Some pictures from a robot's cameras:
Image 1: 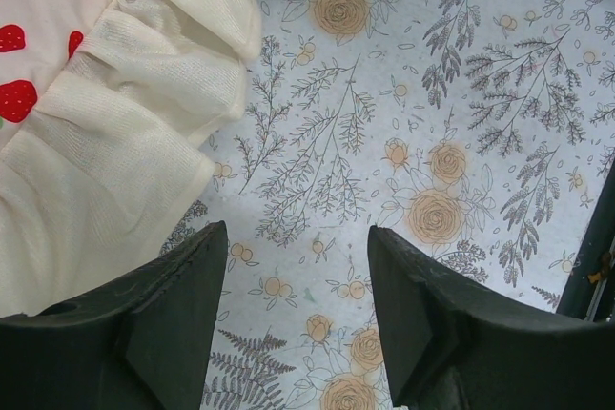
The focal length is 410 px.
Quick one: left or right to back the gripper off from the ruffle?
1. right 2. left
1
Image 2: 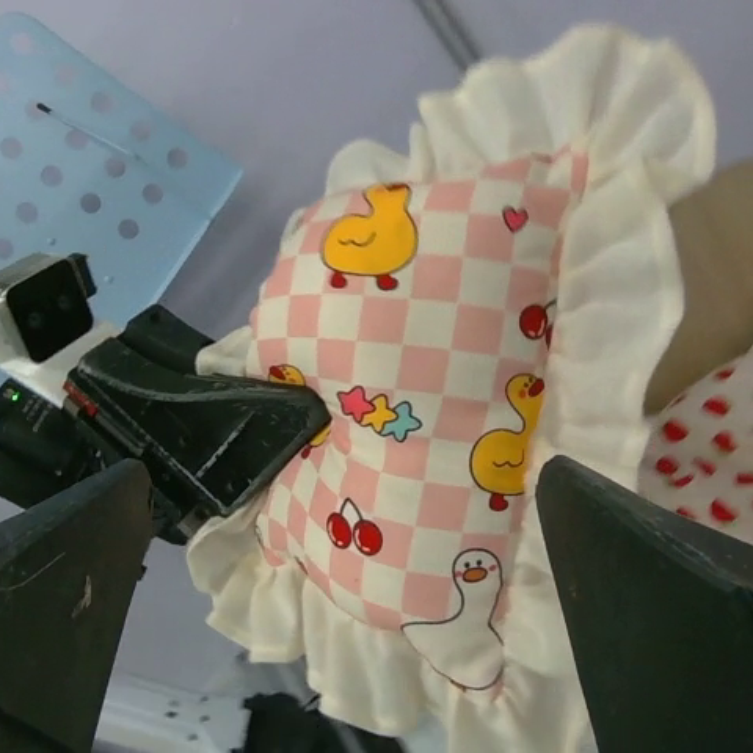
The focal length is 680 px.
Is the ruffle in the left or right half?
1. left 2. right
2
